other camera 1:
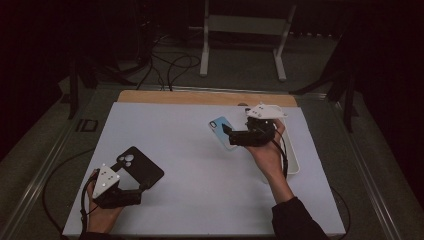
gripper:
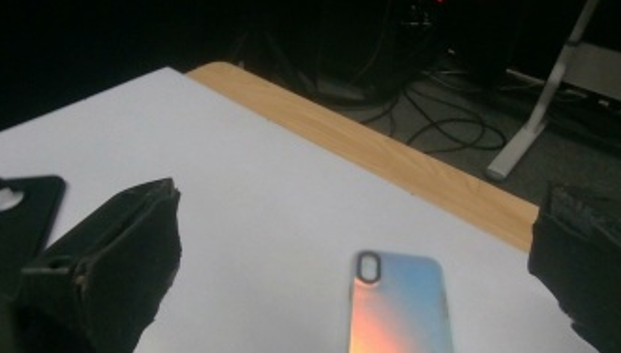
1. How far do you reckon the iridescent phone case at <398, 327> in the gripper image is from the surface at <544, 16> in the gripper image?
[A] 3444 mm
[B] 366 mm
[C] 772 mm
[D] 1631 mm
[D] 1631 mm
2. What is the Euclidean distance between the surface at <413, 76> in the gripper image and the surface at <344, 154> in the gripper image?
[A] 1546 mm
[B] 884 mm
[A] 1546 mm
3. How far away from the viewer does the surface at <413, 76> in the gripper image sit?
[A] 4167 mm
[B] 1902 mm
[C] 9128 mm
[B] 1902 mm
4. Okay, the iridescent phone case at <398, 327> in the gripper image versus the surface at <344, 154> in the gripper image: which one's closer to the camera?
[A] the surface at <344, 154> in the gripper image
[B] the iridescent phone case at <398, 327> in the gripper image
[B] the iridescent phone case at <398, 327> in the gripper image
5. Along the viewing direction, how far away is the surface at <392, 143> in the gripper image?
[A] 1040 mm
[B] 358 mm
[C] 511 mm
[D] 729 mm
[C] 511 mm
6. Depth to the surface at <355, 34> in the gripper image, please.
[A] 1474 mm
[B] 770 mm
[A] 1474 mm
